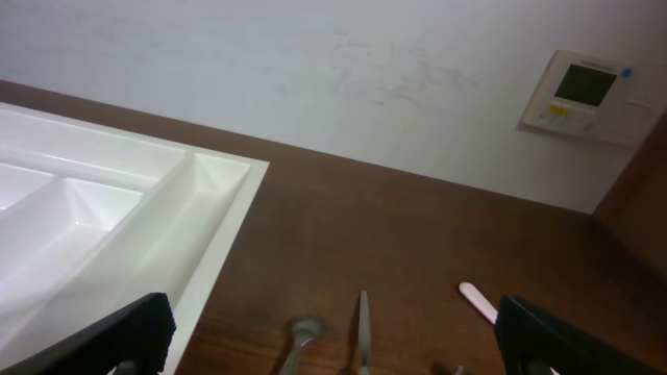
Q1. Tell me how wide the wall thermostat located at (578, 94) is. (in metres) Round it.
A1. 0.13 m

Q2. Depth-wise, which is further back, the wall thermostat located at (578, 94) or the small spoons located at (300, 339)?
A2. the wall thermostat

